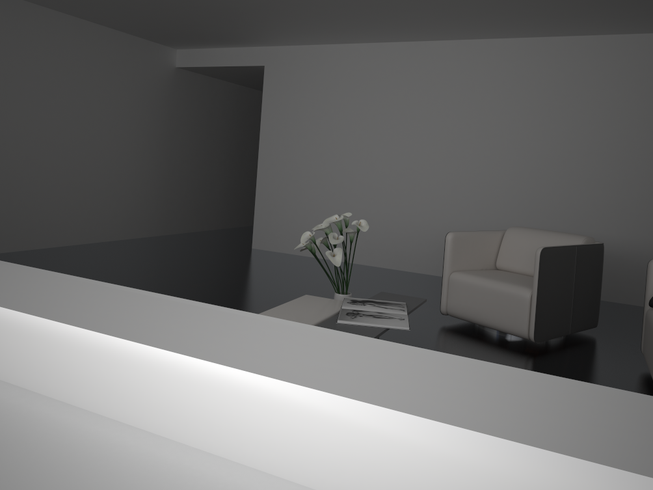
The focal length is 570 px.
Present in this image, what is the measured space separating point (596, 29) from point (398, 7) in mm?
1870

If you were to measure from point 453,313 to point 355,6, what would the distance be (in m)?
2.74

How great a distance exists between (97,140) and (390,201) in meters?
3.42

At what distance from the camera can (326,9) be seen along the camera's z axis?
197 inches

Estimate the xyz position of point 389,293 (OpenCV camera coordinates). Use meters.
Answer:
(0.39, 0.30, 3.60)

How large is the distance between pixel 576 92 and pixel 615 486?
228 inches

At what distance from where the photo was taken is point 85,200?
6484 millimetres

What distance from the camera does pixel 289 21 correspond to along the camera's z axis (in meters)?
5.51

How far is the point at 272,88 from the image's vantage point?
22.4 feet

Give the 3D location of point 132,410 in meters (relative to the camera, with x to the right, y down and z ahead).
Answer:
(-0.14, 0.12, 0.43)

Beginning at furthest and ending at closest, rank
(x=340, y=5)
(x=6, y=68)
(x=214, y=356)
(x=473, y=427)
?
(x=6, y=68) → (x=340, y=5) → (x=214, y=356) → (x=473, y=427)

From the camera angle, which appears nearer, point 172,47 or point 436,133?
point 436,133

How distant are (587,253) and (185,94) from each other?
5.68 meters

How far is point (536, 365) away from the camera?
3.45 metres

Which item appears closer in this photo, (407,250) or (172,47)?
(407,250)

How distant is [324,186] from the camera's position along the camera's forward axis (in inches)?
262

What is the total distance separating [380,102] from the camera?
6.25 meters

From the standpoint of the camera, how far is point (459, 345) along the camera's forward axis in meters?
3.74

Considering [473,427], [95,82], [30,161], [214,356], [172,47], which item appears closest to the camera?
[473,427]

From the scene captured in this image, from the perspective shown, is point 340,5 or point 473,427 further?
point 340,5

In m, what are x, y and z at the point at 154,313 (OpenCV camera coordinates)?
(-0.15, 0.06, 0.50)

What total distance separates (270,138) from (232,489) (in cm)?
673

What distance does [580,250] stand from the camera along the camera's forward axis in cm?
394
